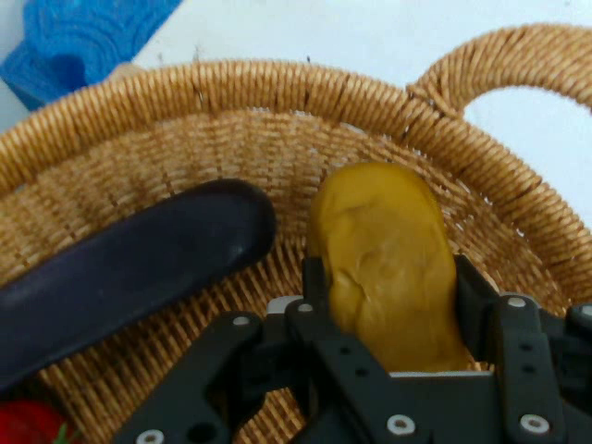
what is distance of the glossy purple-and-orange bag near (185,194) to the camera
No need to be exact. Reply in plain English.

I don't see the glossy purple-and-orange bag anywhere in the frame.

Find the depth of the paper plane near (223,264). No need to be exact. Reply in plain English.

This photo doesn't show any paper plane.

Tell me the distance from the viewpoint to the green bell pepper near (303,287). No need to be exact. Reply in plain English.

I don't see any green bell pepper in this image.

